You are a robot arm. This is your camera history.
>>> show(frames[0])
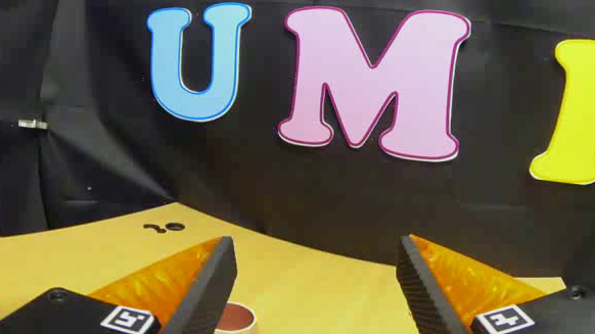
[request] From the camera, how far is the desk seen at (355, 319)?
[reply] 51.4 centimetres from the camera.
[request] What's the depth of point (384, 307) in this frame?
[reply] It's 54.3 centimetres away.
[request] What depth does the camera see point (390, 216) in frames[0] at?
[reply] Close to 66.1 centimetres.
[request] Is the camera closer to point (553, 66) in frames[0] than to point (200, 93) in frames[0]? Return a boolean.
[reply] true
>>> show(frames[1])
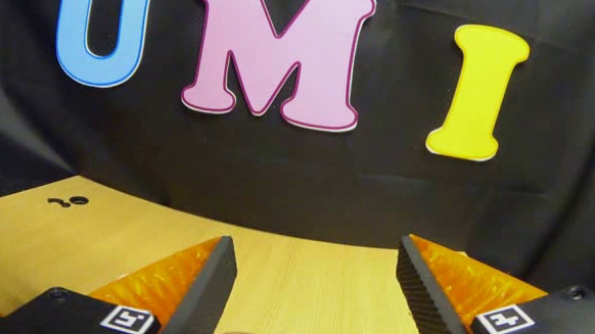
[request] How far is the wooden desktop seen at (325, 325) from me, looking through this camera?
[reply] Around 45.4 centimetres.
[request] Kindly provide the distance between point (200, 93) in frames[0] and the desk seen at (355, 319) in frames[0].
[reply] ~63.8 centimetres
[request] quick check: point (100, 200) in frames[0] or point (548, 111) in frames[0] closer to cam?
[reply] Point (548, 111) in frames[0] is nearer the lens.
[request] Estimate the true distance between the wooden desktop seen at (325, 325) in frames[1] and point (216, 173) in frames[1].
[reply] Just about 43.1 centimetres.
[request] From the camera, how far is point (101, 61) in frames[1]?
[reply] The camera is 62.5 centimetres from point (101, 61) in frames[1].
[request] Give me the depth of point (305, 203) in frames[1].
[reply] The depth is 71.7 centimetres.
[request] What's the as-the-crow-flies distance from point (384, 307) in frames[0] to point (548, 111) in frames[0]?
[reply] They're about 49.7 centimetres apart.
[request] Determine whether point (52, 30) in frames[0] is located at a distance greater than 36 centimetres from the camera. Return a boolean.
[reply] true
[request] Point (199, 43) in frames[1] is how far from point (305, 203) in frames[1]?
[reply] Close to 44.5 centimetres.
